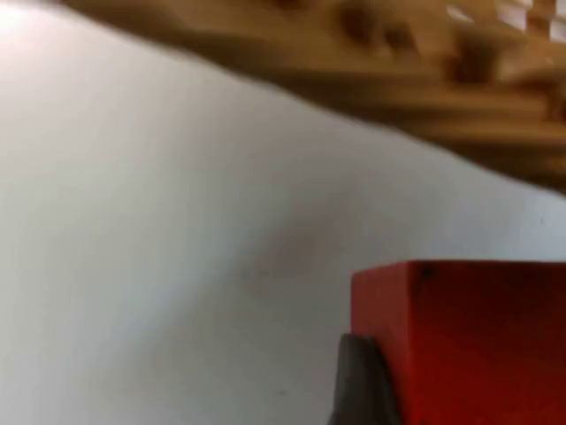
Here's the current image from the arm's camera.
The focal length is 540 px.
Operator: Which of the cube at x=469, y=345 and the spot at x=36, y=364 is the camera farther from? Reply in plain English.
Robot: Between the cube at x=469, y=345 and the spot at x=36, y=364, the greater distance from the camera belongs to the spot at x=36, y=364.
Operator: Compute the depth of the spot at x=299, y=284 in camera coordinates. No need to be exact. Reply in plain English.
Robot: Along the camera's viewing axis, the spot at x=299, y=284 is 21 centimeters out.
